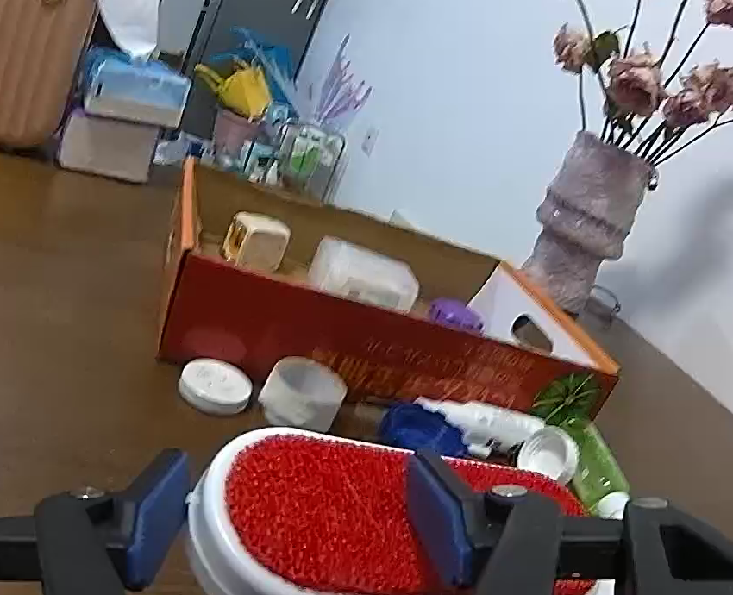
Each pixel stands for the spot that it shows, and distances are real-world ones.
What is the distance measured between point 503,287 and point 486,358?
225 mm

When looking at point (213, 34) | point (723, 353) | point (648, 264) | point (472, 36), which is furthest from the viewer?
point (213, 34)

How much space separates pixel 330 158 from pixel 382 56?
1.381ft

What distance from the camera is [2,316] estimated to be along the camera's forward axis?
0.326m

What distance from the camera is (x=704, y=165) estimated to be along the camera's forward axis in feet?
2.972

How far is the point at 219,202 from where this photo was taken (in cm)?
54.6

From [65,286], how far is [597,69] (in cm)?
65.6

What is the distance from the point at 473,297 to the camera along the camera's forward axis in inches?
25.57

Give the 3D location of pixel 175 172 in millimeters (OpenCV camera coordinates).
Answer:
(-222, -147, 723)

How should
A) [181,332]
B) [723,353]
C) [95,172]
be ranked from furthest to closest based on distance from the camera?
[723,353] → [95,172] → [181,332]

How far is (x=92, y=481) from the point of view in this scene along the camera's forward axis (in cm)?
24.9

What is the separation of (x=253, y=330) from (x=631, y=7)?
1131 millimetres

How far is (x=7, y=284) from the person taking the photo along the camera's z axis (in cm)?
36.0

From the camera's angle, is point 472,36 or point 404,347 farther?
point 472,36

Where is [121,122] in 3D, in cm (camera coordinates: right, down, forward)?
(-24.5, -17.8, 60.1)

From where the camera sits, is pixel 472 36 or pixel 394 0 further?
pixel 394 0

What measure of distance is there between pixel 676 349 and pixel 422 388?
657mm

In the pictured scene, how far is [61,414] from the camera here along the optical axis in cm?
28.0

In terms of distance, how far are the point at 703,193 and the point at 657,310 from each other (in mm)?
197

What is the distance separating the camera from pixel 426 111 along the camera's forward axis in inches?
71.64

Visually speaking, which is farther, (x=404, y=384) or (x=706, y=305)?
(x=706, y=305)

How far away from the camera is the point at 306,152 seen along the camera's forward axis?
214.5cm

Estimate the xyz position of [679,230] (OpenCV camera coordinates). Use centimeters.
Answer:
(49.9, -10.6, 93.7)
